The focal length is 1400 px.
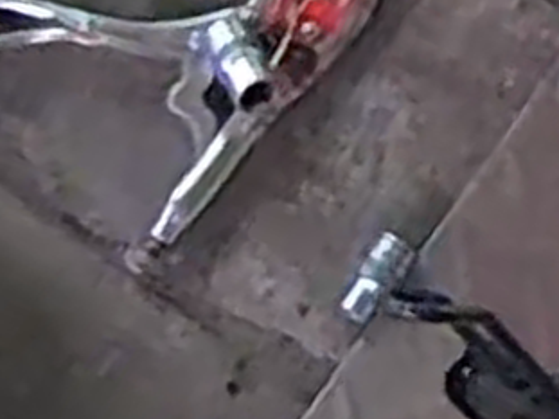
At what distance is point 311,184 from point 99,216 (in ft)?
0.311

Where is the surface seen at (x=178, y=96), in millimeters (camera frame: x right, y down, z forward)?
(-44, -50, 635)

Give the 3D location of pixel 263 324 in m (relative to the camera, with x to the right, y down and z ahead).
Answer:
(-0.007, 0.051, 0.626)

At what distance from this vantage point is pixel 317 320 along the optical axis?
623mm

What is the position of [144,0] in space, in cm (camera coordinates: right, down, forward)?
(-6.1, -9.5, 65.6)

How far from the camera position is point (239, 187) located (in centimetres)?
63.2

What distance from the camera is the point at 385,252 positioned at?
61.1 cm

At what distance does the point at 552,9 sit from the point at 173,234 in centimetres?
20.4

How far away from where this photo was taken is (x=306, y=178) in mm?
633

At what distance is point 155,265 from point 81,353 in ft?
0.165

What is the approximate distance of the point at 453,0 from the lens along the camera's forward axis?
2.131ft

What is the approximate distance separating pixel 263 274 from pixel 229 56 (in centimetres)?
9.7

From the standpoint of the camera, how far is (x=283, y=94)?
626mm

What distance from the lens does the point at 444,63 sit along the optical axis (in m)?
0.645

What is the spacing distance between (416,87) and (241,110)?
0.082m

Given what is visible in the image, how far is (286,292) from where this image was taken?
24.64 inches

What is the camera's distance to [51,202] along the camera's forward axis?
64.4cm

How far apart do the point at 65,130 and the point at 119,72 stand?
0.115 ft
